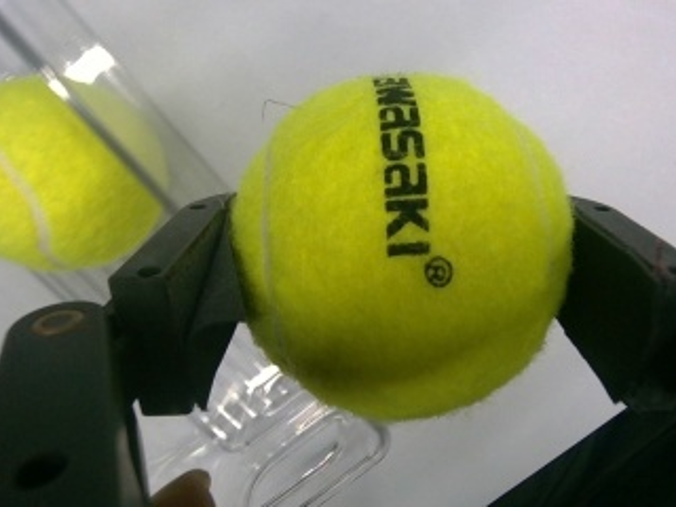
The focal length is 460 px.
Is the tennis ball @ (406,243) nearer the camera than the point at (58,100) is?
Yes.
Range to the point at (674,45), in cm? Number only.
19.6
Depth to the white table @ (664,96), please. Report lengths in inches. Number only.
7.9
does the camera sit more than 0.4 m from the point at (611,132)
No.
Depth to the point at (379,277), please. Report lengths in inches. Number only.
2.5
